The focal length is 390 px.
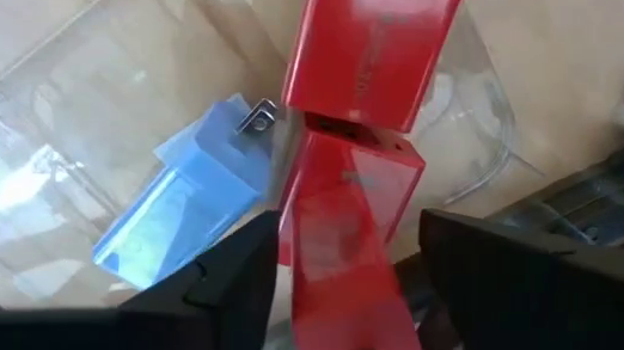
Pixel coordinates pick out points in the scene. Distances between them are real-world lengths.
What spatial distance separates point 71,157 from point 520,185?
19.7cm

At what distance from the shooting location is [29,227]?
17.6cm

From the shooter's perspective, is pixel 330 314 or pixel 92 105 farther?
pixel 92 105

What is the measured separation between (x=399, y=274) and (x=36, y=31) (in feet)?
0.590

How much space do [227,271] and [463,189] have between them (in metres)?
0.137

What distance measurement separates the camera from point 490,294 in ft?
0.232

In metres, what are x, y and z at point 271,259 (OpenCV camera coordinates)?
(-0.010, 0.020, 0.095)

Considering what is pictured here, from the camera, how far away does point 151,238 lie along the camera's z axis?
12.1 cm

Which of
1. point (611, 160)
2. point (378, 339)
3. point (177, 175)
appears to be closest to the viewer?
point (378, 339)

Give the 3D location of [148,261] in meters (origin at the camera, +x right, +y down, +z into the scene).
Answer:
(-0.051, 0.027, 0.124)

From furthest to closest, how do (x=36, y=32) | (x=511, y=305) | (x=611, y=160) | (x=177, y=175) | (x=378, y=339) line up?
(x=611, y=160)
(x=36, y=32)
(x=177, y=175)
(x=378, y=339)
(x=511, y=305)

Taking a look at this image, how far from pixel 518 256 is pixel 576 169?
5.48 inches

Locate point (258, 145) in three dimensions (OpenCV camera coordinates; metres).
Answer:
(-0.018, -0.010, 0.135)

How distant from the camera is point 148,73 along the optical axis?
14.8cm

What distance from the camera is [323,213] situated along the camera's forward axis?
0.398 ft

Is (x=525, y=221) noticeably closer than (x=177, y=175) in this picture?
No

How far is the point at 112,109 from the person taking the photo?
0.153 m

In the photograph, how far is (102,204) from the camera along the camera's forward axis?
172 millimetres

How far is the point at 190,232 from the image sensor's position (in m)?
0.120

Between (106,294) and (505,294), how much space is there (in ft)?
0.624

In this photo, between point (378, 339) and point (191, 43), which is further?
point (191, 43)

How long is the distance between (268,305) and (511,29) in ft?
0.441

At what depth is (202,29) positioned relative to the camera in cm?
14.2
